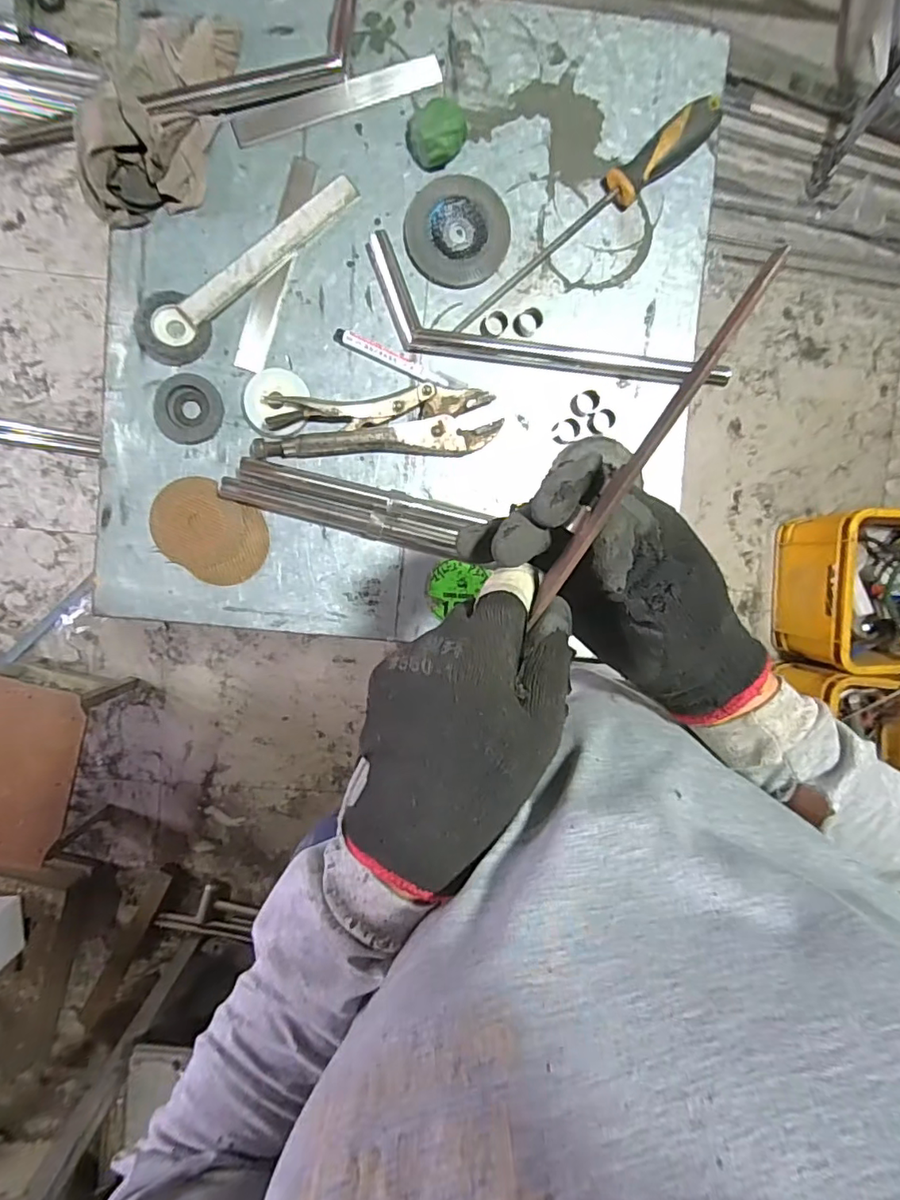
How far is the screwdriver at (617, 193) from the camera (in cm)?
49.8
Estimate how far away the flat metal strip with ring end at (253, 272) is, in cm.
49.2
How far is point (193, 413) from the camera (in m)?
0.498
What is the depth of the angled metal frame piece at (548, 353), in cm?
51.2
